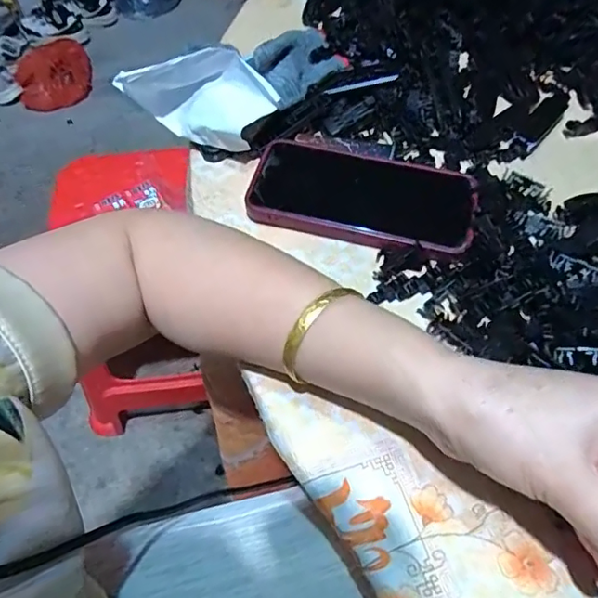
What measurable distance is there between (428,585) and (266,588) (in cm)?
10.3

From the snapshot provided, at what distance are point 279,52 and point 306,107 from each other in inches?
2.16

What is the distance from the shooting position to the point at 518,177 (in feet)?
1.33

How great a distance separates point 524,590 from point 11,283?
279 millimetres

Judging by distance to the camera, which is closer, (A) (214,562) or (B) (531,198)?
(A) (214,562)

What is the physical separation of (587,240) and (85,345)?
0.33m

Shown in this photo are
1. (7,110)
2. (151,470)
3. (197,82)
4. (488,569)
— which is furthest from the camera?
(7,110)

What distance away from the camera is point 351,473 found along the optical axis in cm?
28.7

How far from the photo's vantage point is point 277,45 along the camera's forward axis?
0.43 meters

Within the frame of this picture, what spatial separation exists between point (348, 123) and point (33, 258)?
26.8 cm

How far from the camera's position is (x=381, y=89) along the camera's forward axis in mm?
437

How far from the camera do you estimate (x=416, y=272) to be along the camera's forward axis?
0.36 metres

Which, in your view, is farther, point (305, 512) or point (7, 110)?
point (7, 110)

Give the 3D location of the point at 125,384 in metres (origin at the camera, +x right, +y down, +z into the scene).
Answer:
(-0.325, 0.158, 0.974)

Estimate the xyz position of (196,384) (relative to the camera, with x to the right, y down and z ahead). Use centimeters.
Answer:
(-19.5, 15.9, 98.8)

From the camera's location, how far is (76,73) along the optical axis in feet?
6.40

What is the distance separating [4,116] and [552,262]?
205.3 centimetres

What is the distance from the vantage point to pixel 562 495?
0.21 meters

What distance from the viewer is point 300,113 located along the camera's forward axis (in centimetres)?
42.5

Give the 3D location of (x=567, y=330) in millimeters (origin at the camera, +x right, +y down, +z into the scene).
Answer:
(151, 17, 308)

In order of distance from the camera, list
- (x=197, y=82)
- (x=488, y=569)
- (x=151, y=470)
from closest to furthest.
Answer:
(x=488, y=569), (x=197, y=82), (x=151, y=470)

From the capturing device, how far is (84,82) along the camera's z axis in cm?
189.0

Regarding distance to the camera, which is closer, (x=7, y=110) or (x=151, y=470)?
(x=151, y=470)
